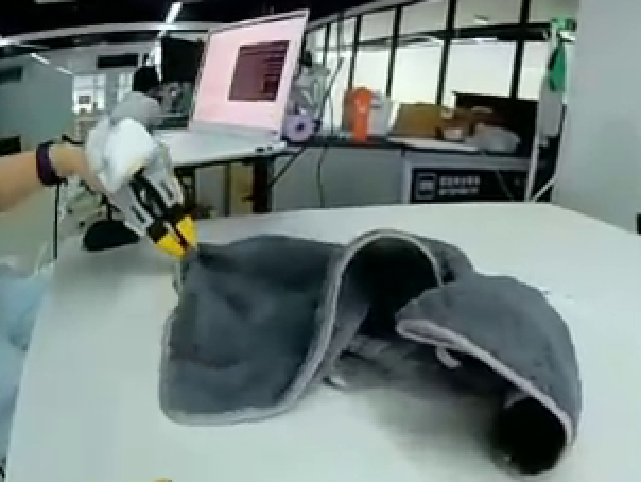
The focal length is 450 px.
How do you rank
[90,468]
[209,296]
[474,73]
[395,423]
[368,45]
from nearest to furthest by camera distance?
[90,468], [395,423], [209,296], [474,73], [368,45]

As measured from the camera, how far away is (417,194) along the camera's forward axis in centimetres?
239.1

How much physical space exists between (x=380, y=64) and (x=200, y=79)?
492.9 cm

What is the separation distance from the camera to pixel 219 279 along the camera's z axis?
0.492m

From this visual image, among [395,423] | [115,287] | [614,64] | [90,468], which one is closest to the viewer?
[90,468]

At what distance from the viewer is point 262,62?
0.806m

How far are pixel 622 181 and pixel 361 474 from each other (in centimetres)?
259.8

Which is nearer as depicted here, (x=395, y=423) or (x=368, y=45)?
(x=395, y=423)

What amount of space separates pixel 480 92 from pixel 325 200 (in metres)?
2.631

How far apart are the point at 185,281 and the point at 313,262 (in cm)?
14.8

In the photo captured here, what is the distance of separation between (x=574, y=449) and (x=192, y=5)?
978 millimetres

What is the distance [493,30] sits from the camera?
3.770 metres

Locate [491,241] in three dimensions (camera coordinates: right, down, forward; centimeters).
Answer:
(29.9, -0.2, 74.7)

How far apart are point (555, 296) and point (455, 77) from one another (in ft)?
14.111

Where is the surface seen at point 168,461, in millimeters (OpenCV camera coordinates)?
(-108, 140, 260)

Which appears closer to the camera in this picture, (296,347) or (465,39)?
(296,347)

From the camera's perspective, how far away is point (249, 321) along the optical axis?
0.414m

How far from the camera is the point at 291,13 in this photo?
751mm

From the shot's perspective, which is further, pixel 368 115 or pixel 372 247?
pixel 368 115

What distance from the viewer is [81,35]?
5.562 m

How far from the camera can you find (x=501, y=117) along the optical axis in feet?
9.987

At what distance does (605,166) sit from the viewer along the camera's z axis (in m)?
2.246

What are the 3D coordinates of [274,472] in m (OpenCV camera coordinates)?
(-0.035, 0.143, 0.256)
